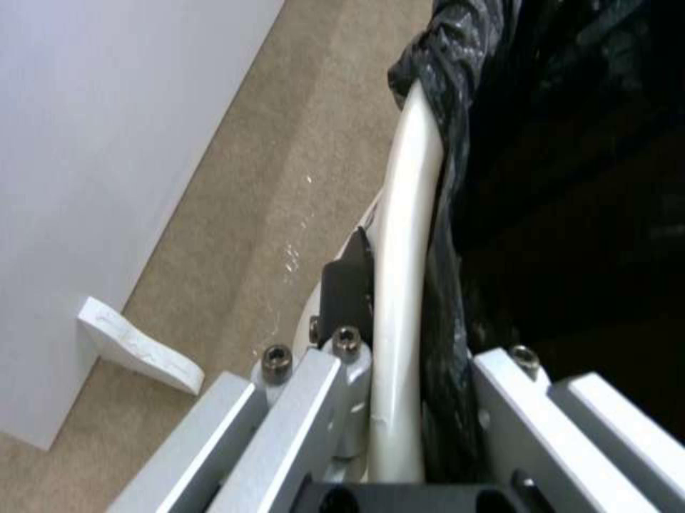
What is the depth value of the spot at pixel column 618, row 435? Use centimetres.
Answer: 6.6 centimetres, roughly.
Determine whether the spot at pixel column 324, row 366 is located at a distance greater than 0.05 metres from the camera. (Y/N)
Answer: Y.
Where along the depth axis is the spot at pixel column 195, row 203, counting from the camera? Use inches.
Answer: It's 24.3 inches away.
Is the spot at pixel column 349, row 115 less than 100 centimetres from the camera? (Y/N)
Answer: Y.
